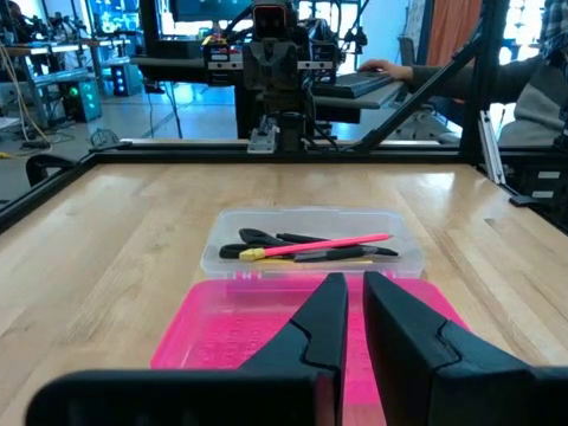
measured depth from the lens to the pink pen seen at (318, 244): 17.1 in.
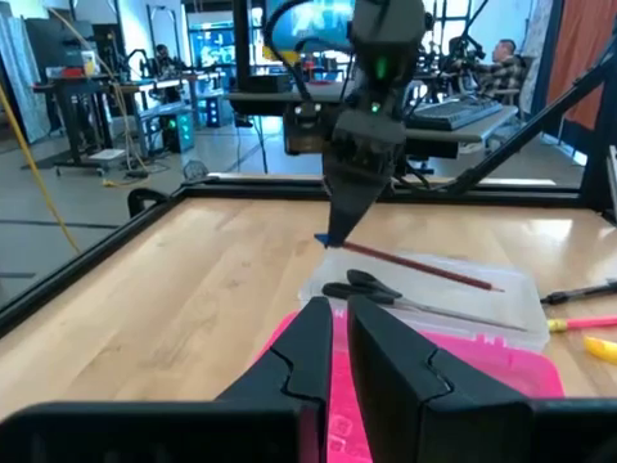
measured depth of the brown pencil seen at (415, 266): 19.4 in.
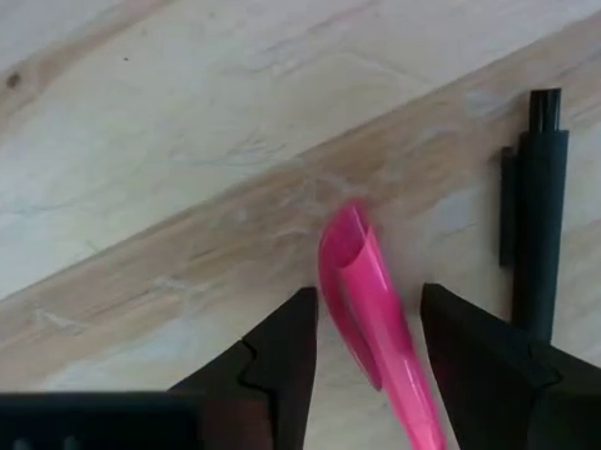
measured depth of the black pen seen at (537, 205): 3.4 in.
